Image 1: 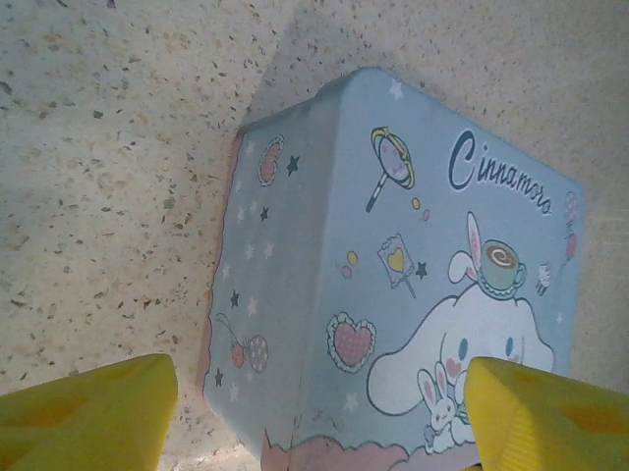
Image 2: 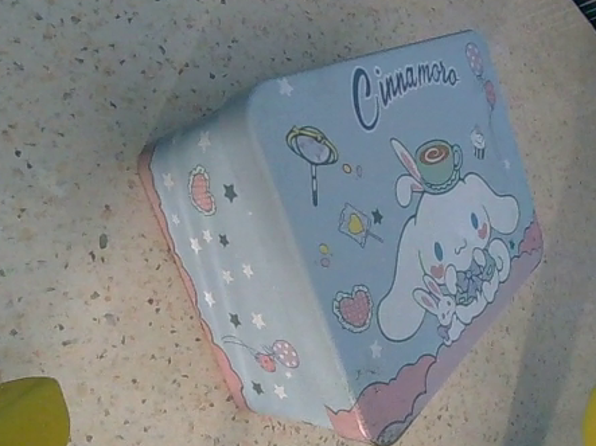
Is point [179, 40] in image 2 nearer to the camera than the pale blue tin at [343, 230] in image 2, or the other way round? pale blue tin at [343, 230] in image 2
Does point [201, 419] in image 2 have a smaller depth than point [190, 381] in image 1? No
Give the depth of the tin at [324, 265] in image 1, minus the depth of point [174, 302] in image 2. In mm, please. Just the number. -114
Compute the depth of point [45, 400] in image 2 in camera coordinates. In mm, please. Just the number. 89
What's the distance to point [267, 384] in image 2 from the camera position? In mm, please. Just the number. 200
